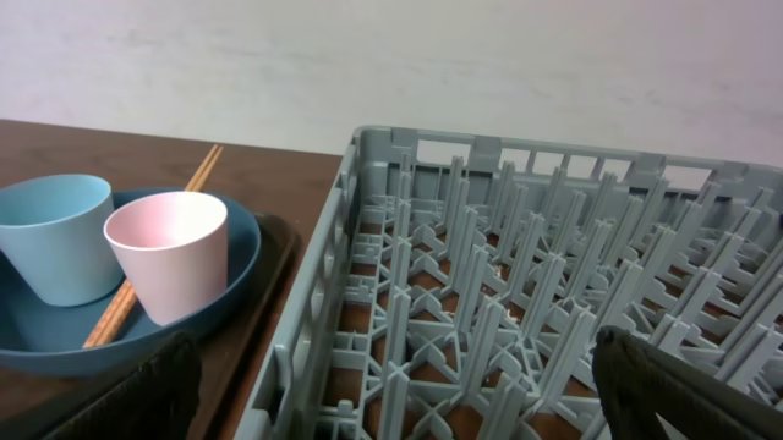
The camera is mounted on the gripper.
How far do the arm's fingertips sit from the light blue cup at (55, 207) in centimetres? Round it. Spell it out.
Thirty-three centimetres.
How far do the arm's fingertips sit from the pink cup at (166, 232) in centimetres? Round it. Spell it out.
Twenty-seven centimetres.
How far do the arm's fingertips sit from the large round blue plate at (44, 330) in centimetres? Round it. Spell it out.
Thirty-two centimetres.
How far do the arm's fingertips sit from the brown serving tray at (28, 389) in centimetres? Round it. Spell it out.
Twenty-nine centimetres.
